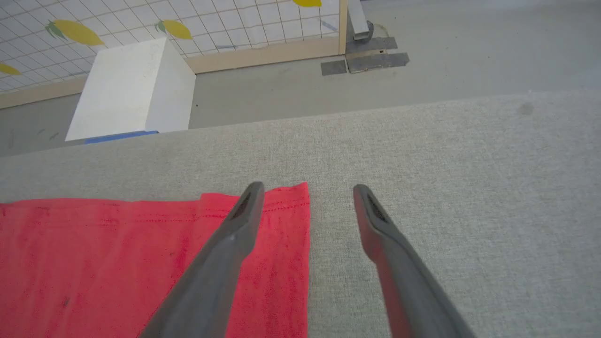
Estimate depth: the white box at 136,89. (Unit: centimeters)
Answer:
Looks like 55.9 centimeters.
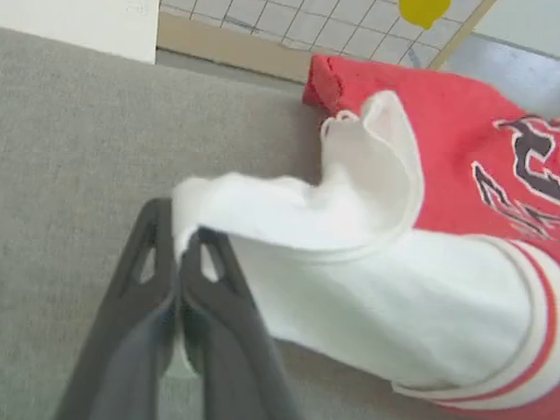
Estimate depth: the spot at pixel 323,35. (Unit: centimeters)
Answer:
Looks like 86.0 centimeters.
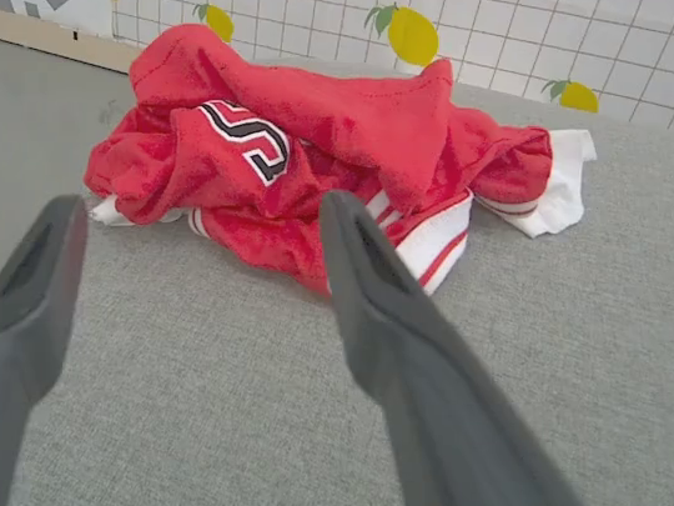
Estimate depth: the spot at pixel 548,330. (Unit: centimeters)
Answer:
Looks like 30.6 centimeters.
